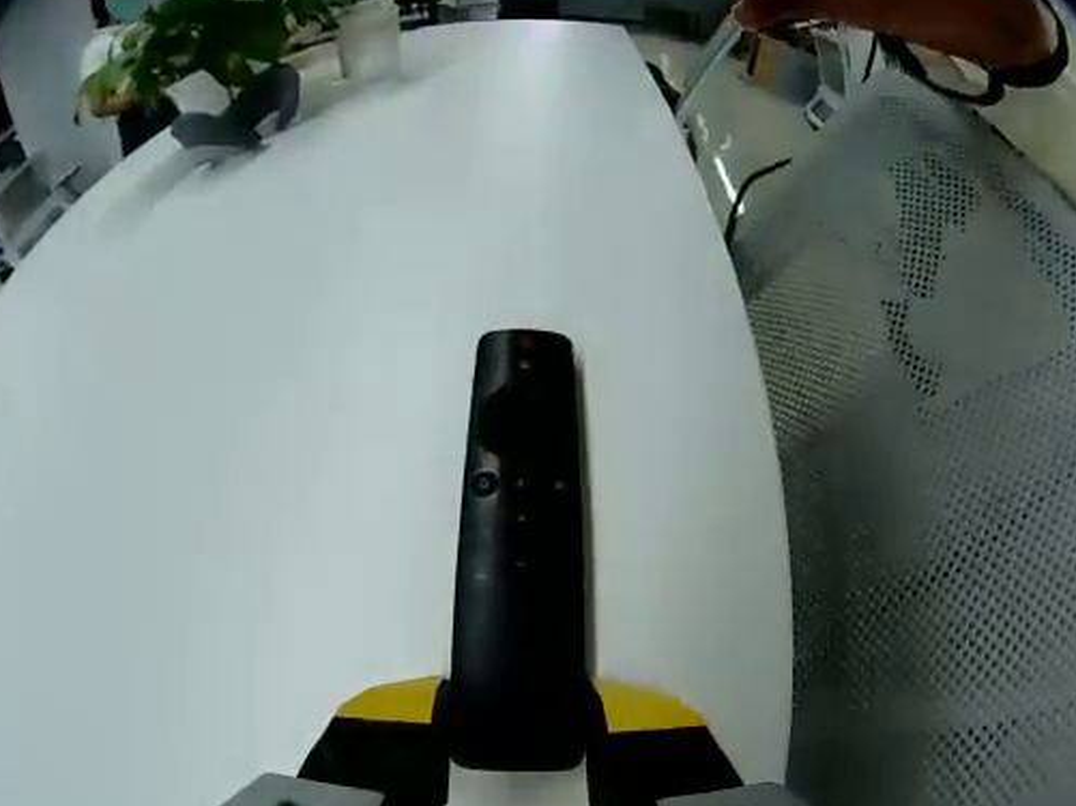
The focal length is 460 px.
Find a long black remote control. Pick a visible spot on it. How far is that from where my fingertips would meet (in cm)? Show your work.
Where the fingertips would meet: at (513, 626), depth: about 12.4 cm
Long black remote control: at (516, 695), depth: about 10.5 cm
Ahead = object depth - fingertip depth = 10.5 - 12.4 = -1.9 cm
Right of the fingertips: about 0.1 cm
Down from the fingertips: about 1.2 cm
Straight-line distance = sqrt(ahead^2 + right^2 + down^2) = sqrt((-1.9)^2 + 0.1^2 + 1.2^2) = 2.2 cm
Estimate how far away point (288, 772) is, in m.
0.107
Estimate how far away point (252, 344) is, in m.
0.197
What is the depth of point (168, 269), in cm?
24.5
